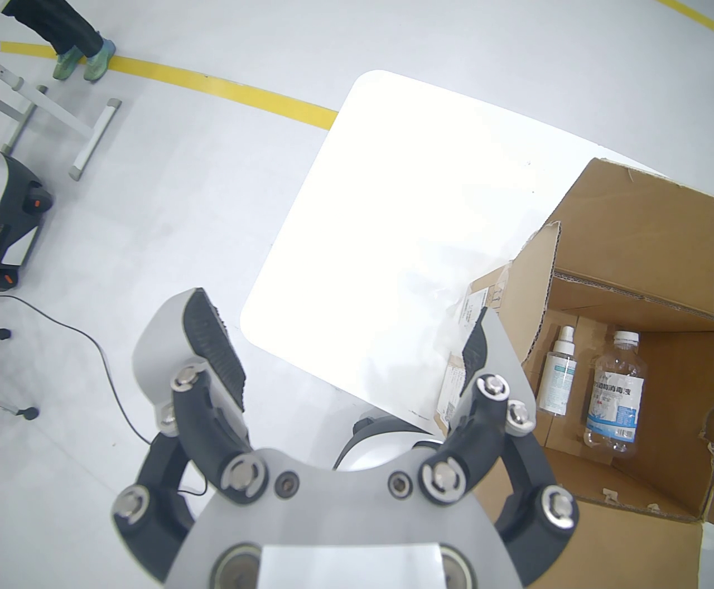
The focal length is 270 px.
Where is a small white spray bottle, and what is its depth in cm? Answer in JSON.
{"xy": [559, 372], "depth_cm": 38.8}
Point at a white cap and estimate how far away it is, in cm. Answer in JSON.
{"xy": [626, 338], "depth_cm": 37.0}
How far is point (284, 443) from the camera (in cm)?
101.6
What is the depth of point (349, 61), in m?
1.193
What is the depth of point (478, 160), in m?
0.474
